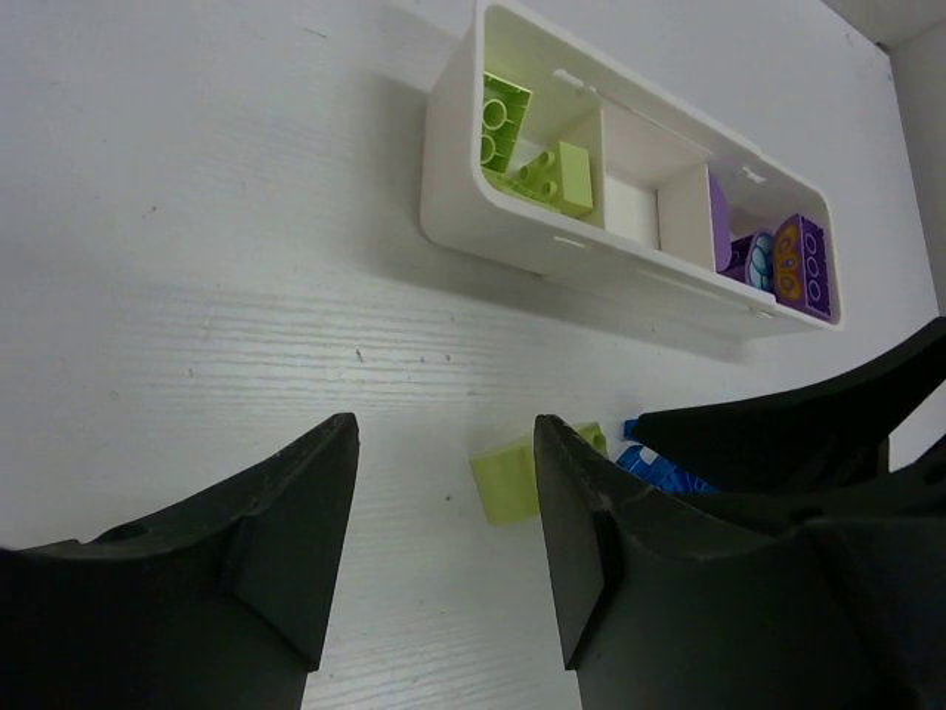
1. 8 cm forward along the gripper axis — would that still leave it short of the lime-green brick at pixel (504, 472)?
A: No
B: Yes
A: No
2. Give me the side offset to the lime-green brick at pixel (504, 472), measured from the fingertips.
Right: 1.9 cm.
3. how far do the fingers have to go forward to get to the purple brick at pixel (803, 287)
A: 17.2 cm
B: 4.4 cm
C: 8.7 cm
A: 17.2 cm
4. Which direction and how far sideways to align the fingertips with the purple brick at pixel (803, 287)?
A: left: 20.5 cm
B: right: 20.5 cm
B: right: 20.5 cm
